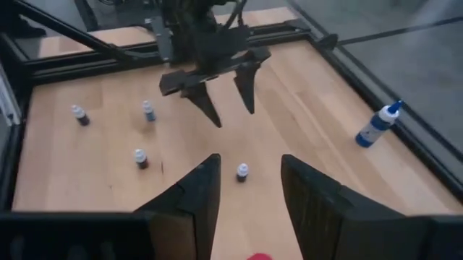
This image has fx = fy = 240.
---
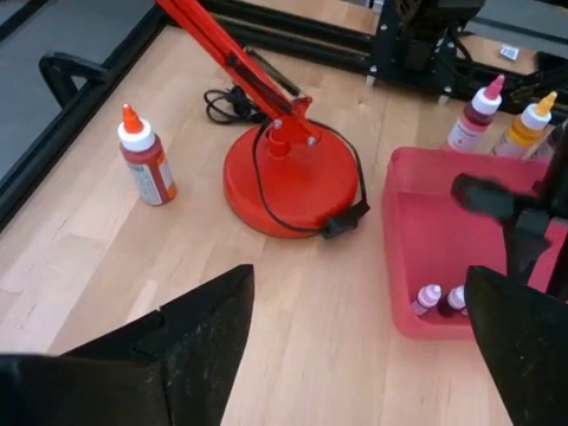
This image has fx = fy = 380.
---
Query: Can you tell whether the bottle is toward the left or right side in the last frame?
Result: Left
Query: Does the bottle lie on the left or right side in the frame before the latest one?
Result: Right
